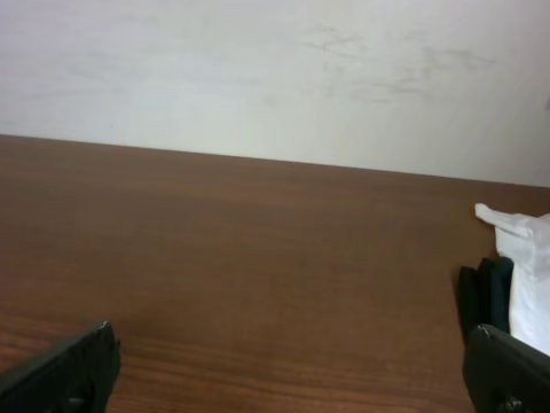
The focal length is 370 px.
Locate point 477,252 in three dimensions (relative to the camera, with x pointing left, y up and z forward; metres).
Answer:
(-0.239, -0.055, 0.427)

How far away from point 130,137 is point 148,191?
0.573 feet

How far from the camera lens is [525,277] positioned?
0.345 m

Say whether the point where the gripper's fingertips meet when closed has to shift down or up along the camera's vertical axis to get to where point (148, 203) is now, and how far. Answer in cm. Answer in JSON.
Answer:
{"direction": "up", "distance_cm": 3.8}

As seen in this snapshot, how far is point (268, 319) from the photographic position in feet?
1.082

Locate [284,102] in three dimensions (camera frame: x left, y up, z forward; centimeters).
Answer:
(-1.6, 16.3, 58.6)

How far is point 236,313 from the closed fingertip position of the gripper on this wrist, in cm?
25.0

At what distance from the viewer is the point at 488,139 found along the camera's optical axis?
1.880 ft

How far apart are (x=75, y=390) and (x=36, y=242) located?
397mm

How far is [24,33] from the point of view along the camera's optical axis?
0.580 m

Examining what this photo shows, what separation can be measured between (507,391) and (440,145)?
0.573 meters

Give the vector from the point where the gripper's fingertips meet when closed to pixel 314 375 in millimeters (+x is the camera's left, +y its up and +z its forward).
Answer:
(-26, -94, 187)

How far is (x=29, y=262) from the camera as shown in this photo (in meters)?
0.386

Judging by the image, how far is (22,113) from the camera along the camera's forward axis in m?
0.647

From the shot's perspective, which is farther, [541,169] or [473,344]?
[541,169]

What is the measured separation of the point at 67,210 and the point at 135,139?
21.4cm

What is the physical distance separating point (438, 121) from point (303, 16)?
259 millimetres

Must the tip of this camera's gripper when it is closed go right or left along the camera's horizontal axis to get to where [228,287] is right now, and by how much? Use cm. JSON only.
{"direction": "left", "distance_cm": 4.9}

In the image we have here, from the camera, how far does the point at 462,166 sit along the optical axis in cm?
60.1

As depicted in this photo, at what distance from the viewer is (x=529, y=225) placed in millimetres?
452

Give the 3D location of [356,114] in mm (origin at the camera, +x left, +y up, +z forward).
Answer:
(-130, 145, 580)

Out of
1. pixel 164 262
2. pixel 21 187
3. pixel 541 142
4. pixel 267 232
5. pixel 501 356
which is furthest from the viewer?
pixel 541 142

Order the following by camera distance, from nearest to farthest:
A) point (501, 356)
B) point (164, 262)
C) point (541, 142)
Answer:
point (501, 356) < point (164, 262) < point (541, 142)

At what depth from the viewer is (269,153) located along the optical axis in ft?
2.073

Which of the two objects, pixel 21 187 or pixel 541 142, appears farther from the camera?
pixel 541 142

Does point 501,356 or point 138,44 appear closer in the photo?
point 501,356
